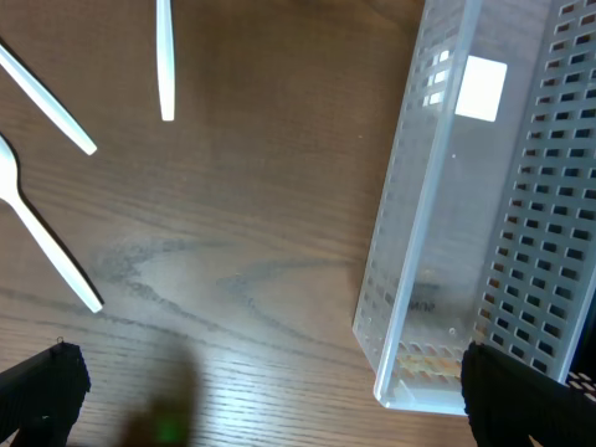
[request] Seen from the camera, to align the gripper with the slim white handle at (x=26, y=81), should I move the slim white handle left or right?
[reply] right
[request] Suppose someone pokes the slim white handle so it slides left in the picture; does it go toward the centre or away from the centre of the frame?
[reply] away from the centre
